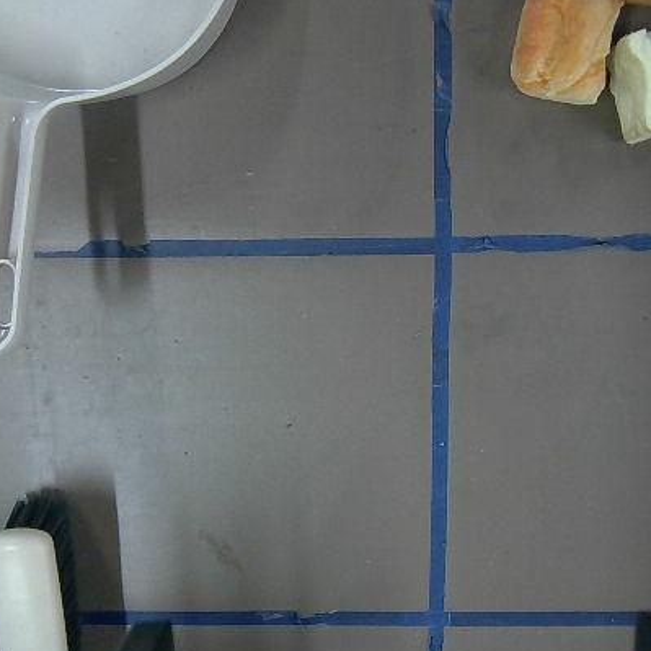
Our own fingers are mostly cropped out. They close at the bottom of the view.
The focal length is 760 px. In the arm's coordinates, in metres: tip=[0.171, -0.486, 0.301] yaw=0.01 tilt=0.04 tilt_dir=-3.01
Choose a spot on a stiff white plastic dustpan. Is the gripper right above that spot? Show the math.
Stiff white plastic dustpan: at (25, 41)
Spot straight below the gripper: (382, 396)
Gap right in the picture ≈ -0.201 m
Gap up in the picture ≈ 0.212 m
Picture right, in the arm's axes = (cos(yaw), sin(yaw)) = (cos(0.01), sin(0.01)) = (1.000, 0.010)
Picture up, in the arm's axes = (-sin(yaw), cos(yaw)) = (-0.010, 1.000)
Move = gap right * picture right + gap up * picture up = -0.201 * (1.000, 0.010) + 0.212 * (-0.010, 1.000) = (-0.203, 0.210) m
Target = tip + move = (0.171, -0.486) + (-0.203, 0.210) = (-0.032, -0.276) m
Length of the move = sqrt((-0.203)^2 + 0.210^2) = 0.292 m
Lined up (within 0.02 m)? 0.292 >= 0.02, so no
